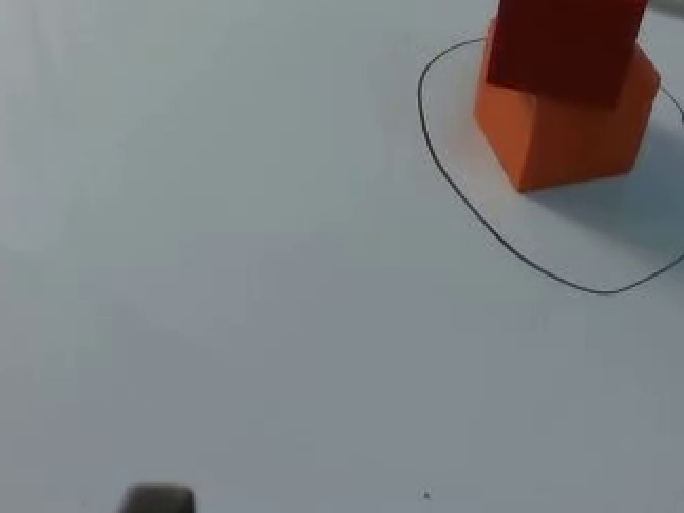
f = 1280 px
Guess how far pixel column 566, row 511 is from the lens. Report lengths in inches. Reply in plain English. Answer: Approximately 16.7 inches.
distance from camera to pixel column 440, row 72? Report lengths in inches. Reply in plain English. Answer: Estimated at 22.2 inches.
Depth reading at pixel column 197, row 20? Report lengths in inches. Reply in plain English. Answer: It's about 23.0 inches away.
